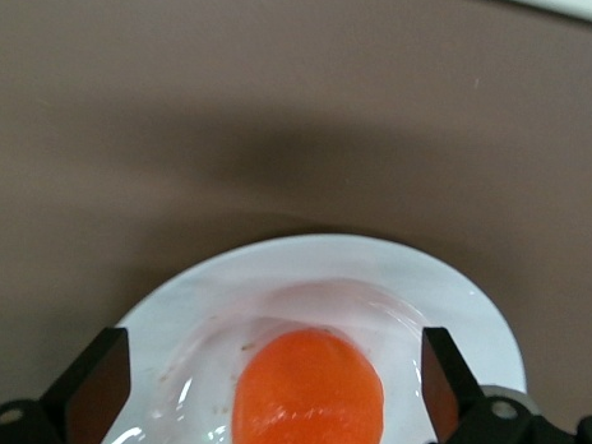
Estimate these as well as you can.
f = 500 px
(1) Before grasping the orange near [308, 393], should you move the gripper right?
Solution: yes
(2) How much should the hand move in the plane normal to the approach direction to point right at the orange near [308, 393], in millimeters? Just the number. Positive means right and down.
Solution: [10, 50]
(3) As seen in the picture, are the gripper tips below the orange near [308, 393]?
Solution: no
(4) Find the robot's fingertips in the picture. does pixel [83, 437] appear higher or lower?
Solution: lower
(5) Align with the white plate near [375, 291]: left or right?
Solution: right
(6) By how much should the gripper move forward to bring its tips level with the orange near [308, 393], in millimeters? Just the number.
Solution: 49
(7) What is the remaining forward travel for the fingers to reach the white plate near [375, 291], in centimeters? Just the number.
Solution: 8.0
